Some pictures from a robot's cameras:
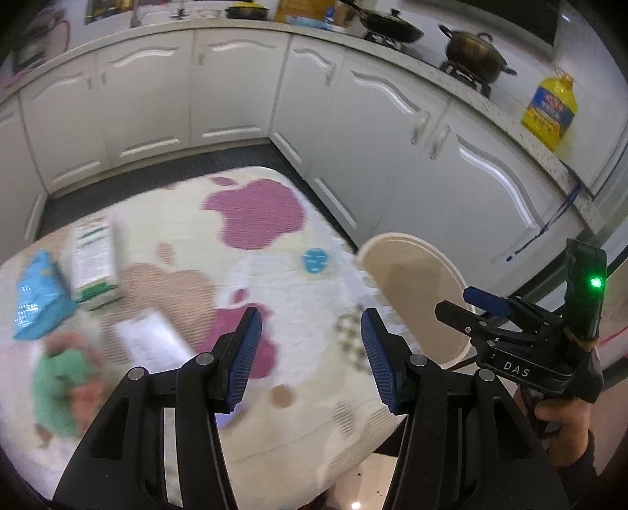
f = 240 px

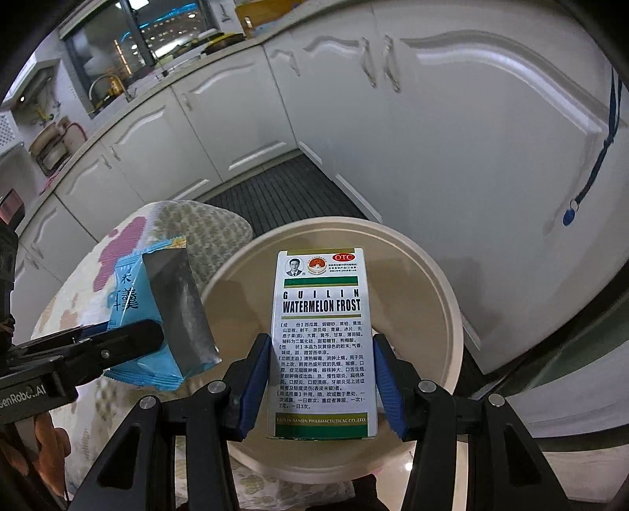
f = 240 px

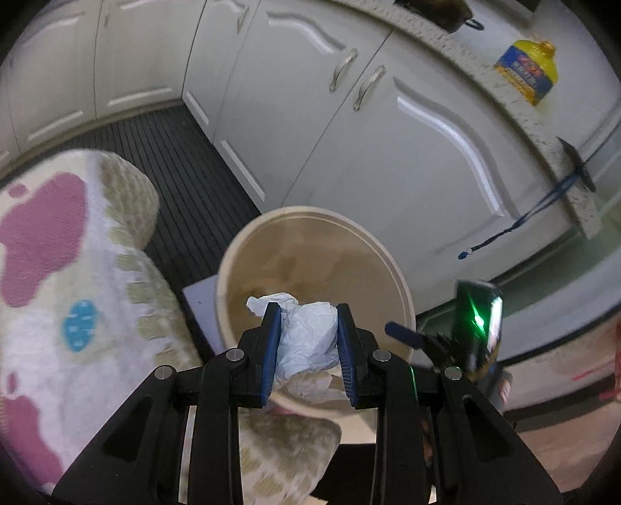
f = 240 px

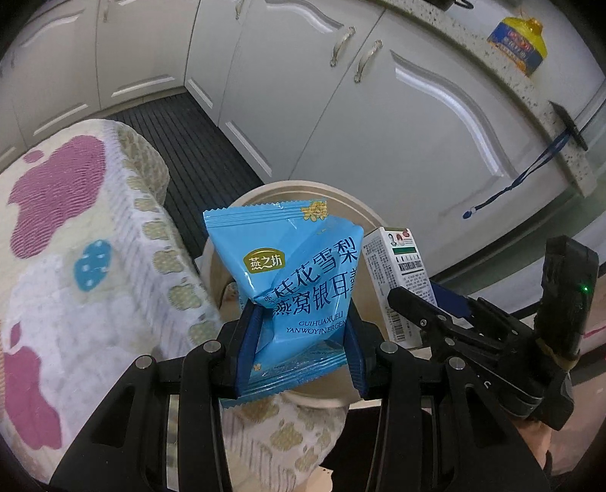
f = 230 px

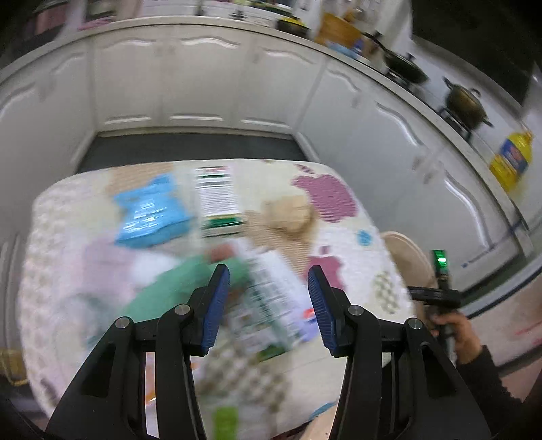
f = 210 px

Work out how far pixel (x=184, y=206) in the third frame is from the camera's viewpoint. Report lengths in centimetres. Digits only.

72

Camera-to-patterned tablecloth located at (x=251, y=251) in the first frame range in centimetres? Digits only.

26

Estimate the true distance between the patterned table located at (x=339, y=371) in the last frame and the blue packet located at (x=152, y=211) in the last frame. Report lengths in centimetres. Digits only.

28

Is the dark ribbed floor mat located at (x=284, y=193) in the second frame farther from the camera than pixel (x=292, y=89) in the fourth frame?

yes

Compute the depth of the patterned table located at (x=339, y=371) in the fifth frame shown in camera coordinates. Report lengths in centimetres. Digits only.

19

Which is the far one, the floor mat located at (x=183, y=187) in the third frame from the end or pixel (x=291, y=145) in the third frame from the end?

floor mat located at (x=183, y=187) in the third frame from the end

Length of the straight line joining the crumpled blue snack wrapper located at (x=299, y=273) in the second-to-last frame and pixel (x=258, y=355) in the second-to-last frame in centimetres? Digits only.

4

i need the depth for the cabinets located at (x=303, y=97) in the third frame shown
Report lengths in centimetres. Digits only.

46

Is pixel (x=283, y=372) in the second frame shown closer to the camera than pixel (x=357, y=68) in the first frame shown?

yes

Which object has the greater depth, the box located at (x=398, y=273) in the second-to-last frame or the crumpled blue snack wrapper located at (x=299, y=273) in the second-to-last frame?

box

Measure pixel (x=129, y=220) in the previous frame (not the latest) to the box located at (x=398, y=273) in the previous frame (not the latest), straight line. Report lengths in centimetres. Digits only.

20

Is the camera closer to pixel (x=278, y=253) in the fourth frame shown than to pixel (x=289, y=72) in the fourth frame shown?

yes

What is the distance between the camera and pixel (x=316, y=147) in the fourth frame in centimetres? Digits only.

54

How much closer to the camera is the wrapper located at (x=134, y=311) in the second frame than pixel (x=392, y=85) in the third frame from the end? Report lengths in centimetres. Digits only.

21

